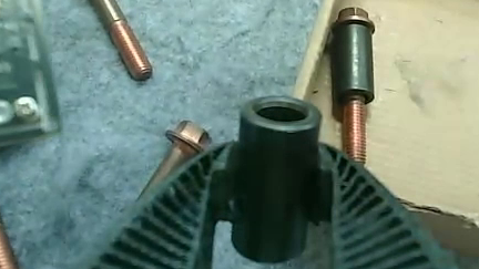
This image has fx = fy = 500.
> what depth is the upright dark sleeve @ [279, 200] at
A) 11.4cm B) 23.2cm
A
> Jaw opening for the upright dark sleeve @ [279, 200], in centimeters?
2.1cm
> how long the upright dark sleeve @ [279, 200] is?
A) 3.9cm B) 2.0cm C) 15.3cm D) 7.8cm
A
